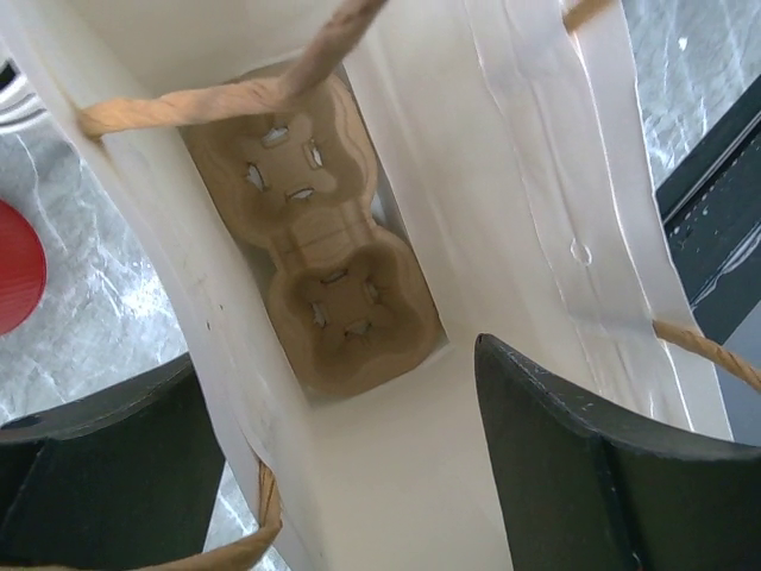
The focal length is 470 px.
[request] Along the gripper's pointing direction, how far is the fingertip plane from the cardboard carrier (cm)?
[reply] 14.6 cm
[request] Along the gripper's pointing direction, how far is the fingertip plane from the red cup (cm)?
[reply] 11.8 cm
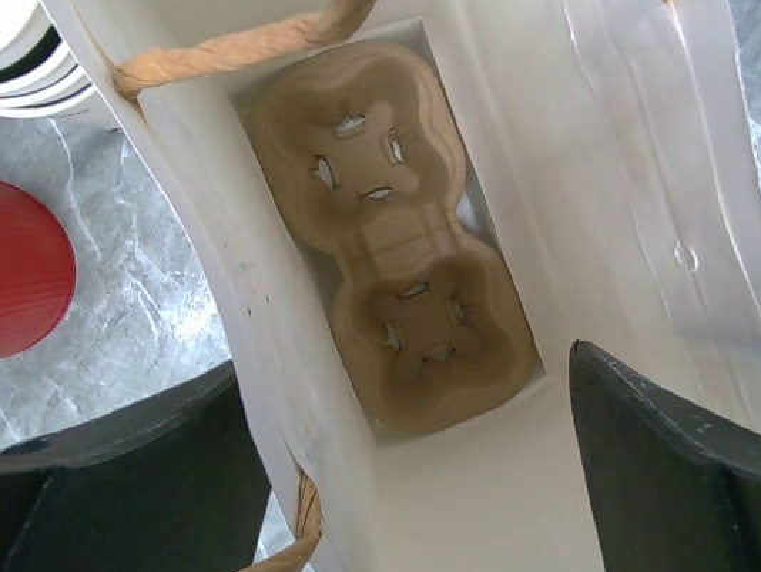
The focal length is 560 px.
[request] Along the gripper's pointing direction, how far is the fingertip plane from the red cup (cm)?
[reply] 11.7 cm
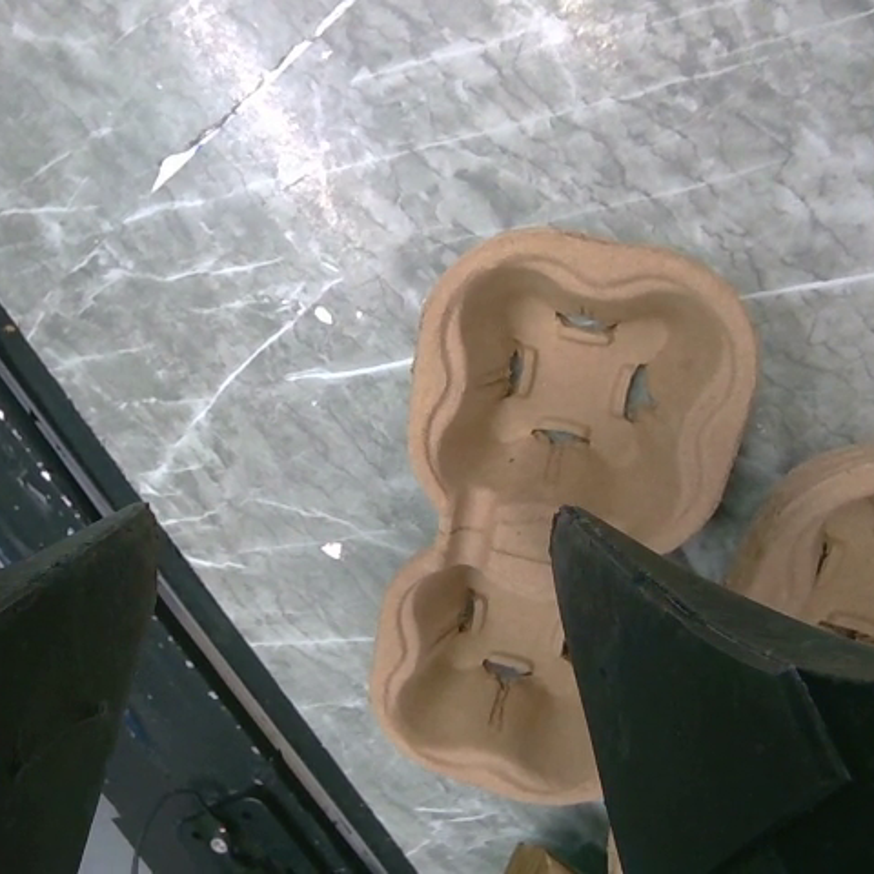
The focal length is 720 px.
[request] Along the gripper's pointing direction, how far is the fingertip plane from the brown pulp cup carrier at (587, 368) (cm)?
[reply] 10.9 cm
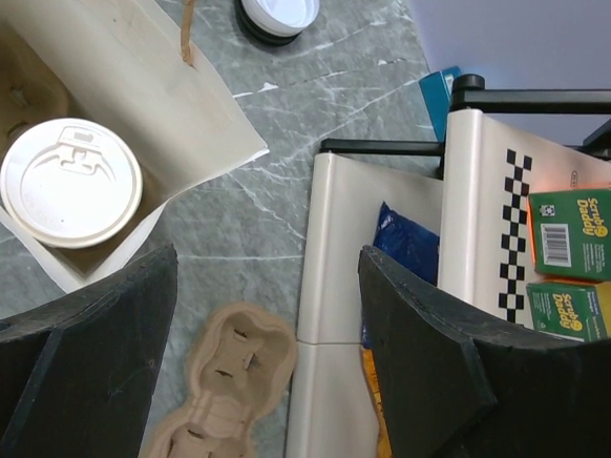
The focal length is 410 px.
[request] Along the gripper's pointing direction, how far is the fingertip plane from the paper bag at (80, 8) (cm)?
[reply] 14.7 cm
